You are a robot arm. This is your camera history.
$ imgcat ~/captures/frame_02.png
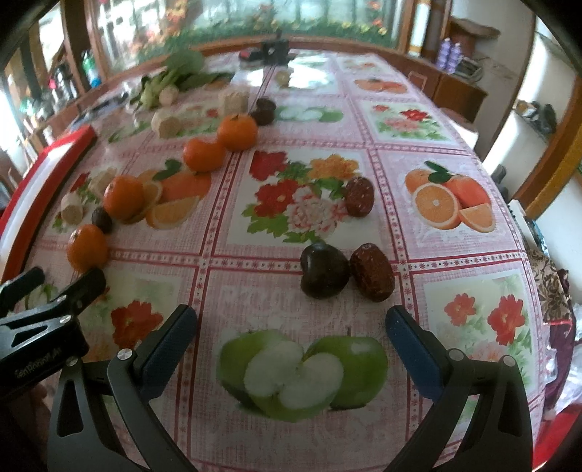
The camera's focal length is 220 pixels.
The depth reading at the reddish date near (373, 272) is 107 millimeters.
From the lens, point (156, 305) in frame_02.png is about 113 millimeters away.
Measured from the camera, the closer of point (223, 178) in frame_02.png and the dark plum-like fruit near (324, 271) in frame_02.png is the dark plum-like fruit near (324, 271) in frame_02.png.
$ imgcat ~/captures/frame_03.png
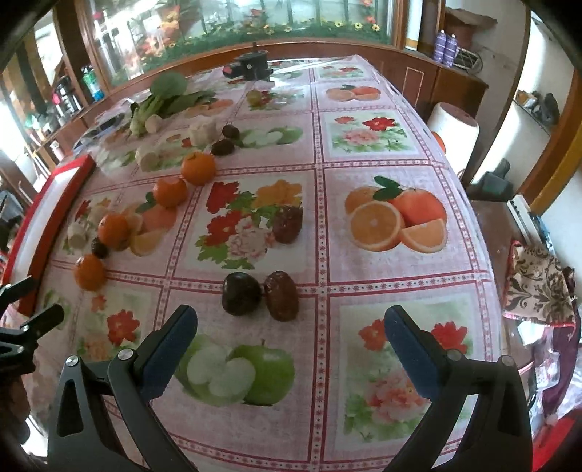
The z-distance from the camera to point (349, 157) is 208 millimeters.
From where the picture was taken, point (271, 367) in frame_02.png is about 98 millimeters away.
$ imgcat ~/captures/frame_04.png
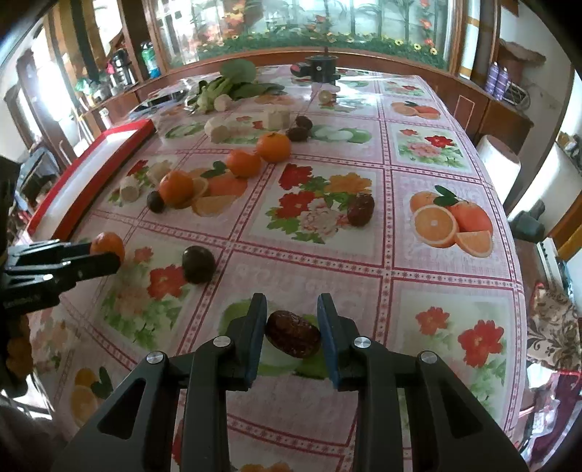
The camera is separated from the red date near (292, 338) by 106 millimeters.
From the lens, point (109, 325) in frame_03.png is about 141 millimeters away.
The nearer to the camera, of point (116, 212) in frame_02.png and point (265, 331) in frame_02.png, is point (265, 331) in frame_02.png.
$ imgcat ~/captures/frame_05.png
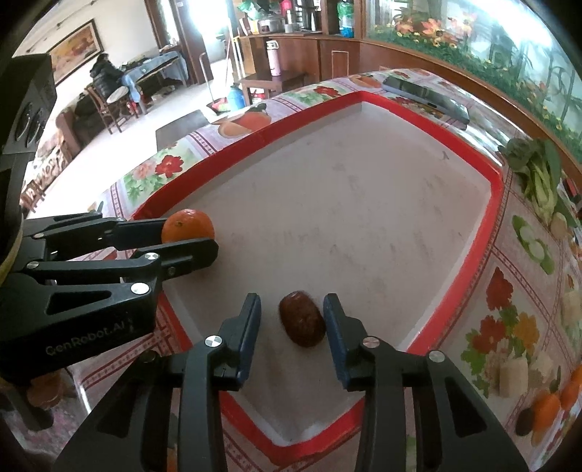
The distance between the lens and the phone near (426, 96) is 269 millimeters.
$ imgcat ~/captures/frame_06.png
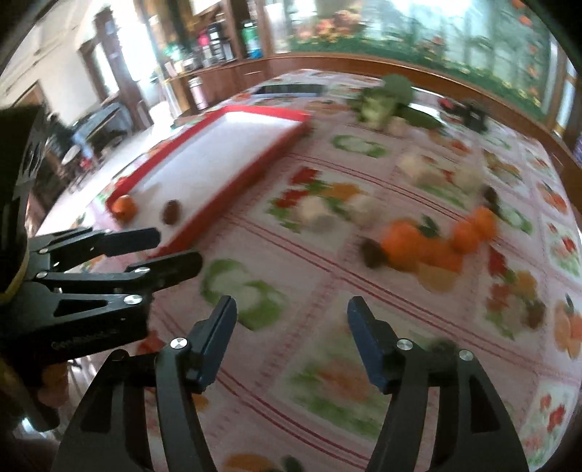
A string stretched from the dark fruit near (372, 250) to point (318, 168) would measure 134 millimeters.
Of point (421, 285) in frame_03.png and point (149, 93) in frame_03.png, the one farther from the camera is point (149, 93) in frame_03.png.
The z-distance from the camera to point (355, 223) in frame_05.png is 158 millimeters.
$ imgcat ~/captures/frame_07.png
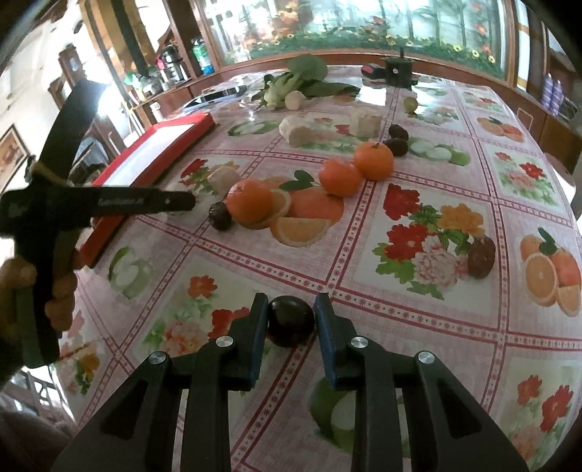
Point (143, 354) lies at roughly 126 millimeters from the camera.
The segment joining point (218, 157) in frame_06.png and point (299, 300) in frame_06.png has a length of 249 millimeters.
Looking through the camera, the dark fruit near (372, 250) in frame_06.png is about 173 millimeters away.
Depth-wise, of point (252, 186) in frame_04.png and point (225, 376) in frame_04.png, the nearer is point (225, 376) in frame_04.png.
